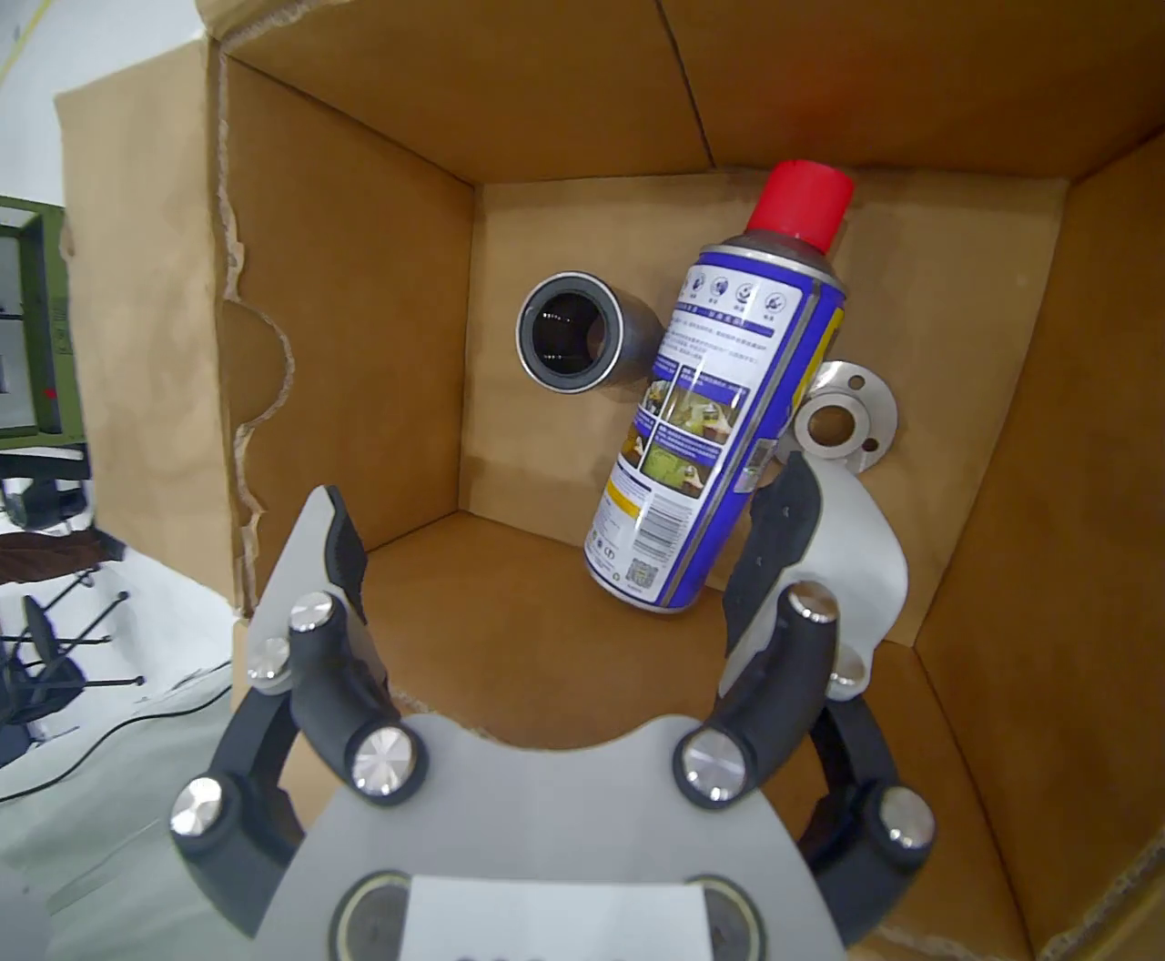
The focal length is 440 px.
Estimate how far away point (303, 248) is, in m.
0.18
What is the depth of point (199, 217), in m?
0.15
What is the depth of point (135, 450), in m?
0.20
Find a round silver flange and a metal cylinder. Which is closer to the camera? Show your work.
Round silver flange: pixel (843, 391), depth ≈ 19.8 cm
Metal cylinder: pixel (584, 335), depth ≈ 22.7 cm
Comparison: 19.8 < 22.7
Answer: round silver flange
